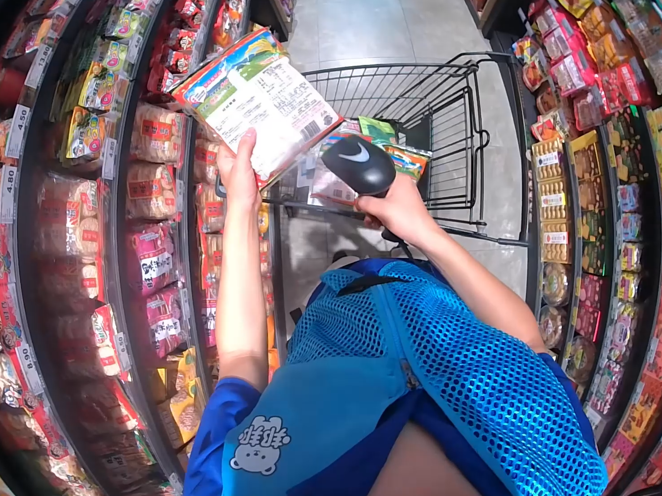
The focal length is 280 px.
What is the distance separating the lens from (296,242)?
142.8cm

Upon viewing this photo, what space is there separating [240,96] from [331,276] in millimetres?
327

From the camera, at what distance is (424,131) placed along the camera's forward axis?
30.06 inches

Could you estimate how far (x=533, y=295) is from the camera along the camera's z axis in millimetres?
1183

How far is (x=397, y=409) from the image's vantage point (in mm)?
181

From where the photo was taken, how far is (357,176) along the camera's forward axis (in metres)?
0.340

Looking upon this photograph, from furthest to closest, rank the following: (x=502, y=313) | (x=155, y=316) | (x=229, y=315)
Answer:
(x=155, y=316) → (x=229, y=315) → (x=502, y=313)

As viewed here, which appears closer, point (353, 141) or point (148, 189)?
point (353, 141)

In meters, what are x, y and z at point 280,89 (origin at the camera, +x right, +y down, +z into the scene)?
(-0.073, -0.231, 0.346)

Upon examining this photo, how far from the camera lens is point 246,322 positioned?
1.228ft

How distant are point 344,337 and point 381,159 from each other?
0.742 ft

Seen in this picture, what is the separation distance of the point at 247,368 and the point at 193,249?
1.798 ft

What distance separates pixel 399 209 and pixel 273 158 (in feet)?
0.655

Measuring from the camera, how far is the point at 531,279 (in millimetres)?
1220

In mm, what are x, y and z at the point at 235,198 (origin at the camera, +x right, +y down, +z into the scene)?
(-137, -71, 371)

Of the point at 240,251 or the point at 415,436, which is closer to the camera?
the point at 415,436

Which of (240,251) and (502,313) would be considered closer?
(502,313)

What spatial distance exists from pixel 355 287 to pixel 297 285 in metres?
1.065

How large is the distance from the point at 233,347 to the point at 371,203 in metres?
0.278

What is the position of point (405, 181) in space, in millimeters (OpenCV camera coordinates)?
(96, -86, 340)

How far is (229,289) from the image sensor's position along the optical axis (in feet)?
1.223

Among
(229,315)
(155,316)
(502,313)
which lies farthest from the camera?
(155,316)

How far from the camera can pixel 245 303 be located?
37.8 centimetres
